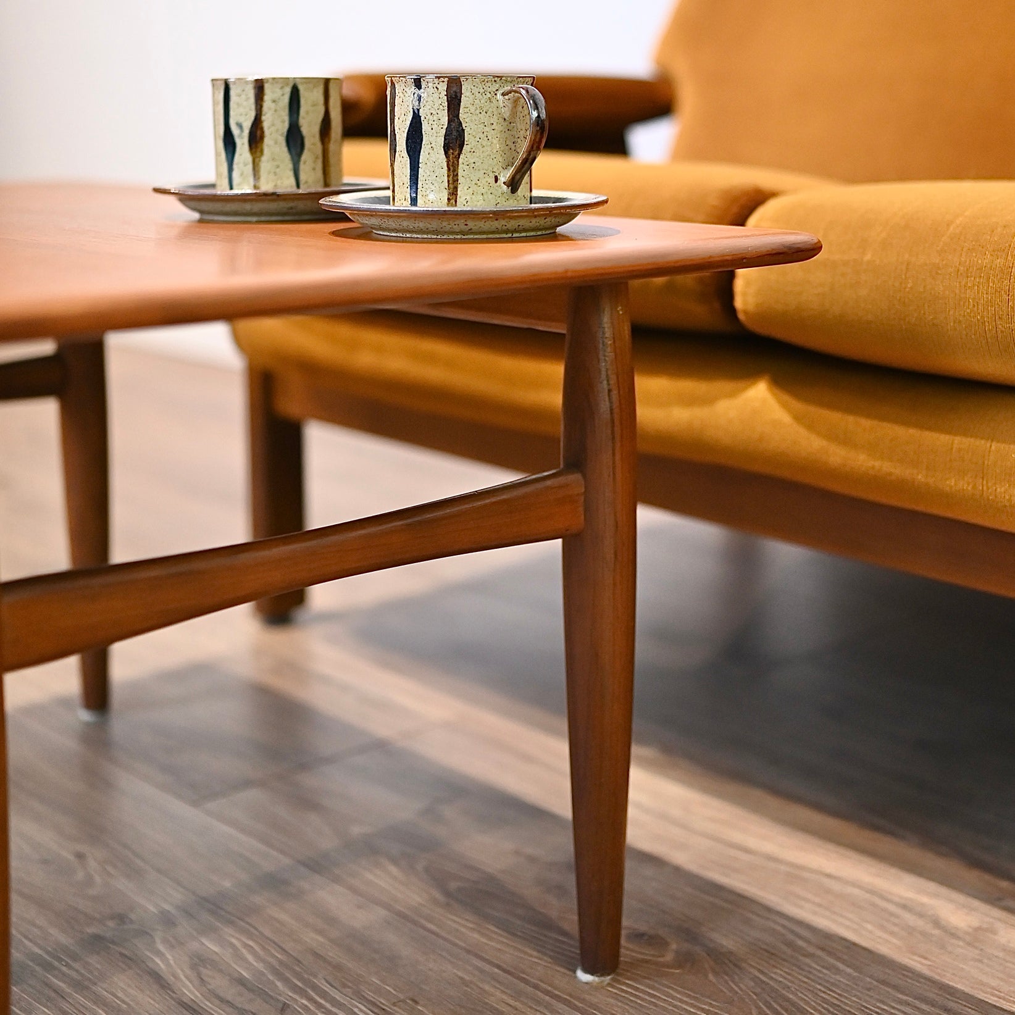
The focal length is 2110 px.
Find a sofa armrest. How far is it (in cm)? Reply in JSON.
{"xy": [564, 108], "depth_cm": 186.6}
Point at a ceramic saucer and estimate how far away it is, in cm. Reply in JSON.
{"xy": [463, 218], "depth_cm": 109.9}
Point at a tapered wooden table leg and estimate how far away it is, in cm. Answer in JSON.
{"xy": [598, 608], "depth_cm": 117.9}
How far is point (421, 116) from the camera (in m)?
1.118
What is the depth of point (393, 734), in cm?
157.8
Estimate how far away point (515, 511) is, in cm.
114.4
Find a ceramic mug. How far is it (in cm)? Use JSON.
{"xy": [463, 139], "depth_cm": 111.0}
